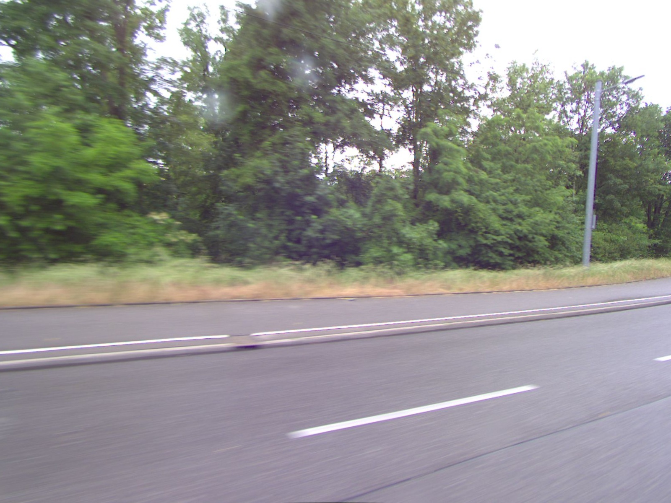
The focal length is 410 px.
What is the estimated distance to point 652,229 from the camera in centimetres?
3931

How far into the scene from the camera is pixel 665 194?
40.2 metres

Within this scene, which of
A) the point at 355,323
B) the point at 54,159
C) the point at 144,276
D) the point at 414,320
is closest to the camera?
the point at 355,323

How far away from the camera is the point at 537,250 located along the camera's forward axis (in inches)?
756

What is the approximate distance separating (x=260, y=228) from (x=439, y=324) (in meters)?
7.71

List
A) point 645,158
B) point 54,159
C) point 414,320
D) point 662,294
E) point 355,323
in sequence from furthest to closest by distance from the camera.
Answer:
point 645,158
point 662,294
point 54,159
point 414,320
point 355,323

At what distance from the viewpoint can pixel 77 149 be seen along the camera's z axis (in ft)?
44.3

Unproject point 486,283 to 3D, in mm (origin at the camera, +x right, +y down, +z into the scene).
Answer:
(5104, 1030, 13962)

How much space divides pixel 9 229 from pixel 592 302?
16.1m

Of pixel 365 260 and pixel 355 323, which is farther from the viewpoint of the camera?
pixel 365 260

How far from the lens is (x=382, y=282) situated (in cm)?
1319

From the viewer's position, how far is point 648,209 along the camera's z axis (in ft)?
128

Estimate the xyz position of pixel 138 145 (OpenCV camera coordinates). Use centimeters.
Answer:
(-663, -342, 1394)

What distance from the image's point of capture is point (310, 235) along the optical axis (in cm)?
1413

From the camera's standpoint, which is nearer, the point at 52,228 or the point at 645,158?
the point at 52,228

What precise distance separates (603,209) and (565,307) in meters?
26.5

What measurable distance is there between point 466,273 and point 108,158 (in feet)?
42.1

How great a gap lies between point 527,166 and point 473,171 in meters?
4.29

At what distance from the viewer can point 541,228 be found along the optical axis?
728 inches

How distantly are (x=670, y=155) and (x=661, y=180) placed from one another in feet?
8.27

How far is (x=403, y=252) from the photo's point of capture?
14382mm

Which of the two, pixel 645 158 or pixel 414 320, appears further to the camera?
pixel 645 158

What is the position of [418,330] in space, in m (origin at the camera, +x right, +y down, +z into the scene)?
(1.68, 1.52, 8.29)
